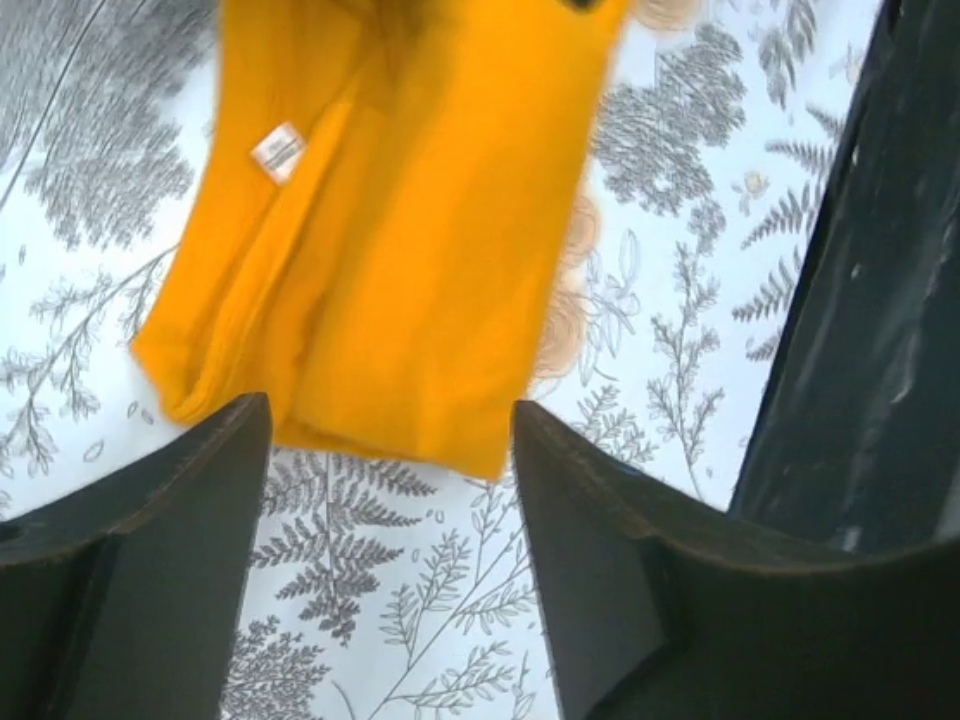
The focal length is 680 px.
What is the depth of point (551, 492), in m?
0.109
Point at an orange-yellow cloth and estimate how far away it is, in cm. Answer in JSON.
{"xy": [370, 290], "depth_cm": 19.6}
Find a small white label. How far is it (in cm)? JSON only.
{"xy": [278, 152], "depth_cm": 22.7}
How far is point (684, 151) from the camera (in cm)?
27.4
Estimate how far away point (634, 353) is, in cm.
27.3
